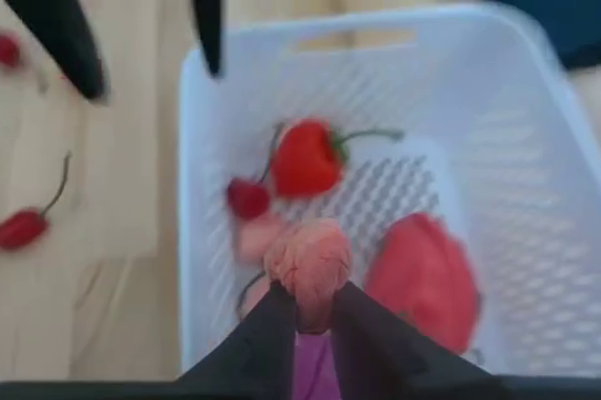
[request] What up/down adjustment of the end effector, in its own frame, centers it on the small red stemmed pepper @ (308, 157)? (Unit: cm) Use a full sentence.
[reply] From the hand camera's perspective, the small red stemmed pepper @ (308, 157) is offset from the gripper centerline by 1.6 centimeters up.
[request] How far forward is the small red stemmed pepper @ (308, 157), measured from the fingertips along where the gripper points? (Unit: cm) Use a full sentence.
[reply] The gripper's remaining advance to be level with the small red stemmed pepper @ (308, 157) is 10.7 centimeters.
